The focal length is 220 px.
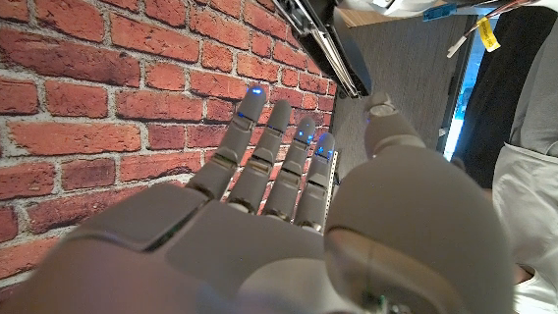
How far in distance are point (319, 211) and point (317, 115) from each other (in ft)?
2.984

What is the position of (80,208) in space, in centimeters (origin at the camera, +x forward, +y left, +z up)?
(47.5, 40.5, -9.9)

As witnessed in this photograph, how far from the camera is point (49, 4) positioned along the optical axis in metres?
0.402

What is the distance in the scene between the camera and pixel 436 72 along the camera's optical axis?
1437mm

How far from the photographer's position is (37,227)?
17.26 inches

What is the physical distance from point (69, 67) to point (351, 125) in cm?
185.6

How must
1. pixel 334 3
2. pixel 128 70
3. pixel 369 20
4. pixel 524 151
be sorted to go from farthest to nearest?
1. pixel 524 151
2. pixel 369 20
3. pixel 128 70
4. pixel 334 3

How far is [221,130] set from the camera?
2.180 ft

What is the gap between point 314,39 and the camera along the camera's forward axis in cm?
17.0

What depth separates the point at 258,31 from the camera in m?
0.699

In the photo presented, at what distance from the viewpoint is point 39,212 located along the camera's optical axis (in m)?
0.436

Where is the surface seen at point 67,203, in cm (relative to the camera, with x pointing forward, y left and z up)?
(46.0, 41.5, -8.6)

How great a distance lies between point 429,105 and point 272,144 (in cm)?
176.6

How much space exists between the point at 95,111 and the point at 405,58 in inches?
68.60

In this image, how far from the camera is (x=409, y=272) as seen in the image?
0.041 meters

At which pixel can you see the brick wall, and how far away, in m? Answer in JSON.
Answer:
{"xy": [83, 98], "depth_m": 0.451}

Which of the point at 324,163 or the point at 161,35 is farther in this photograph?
the point at 161,35

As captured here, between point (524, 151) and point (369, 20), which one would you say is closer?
point (369, 20)
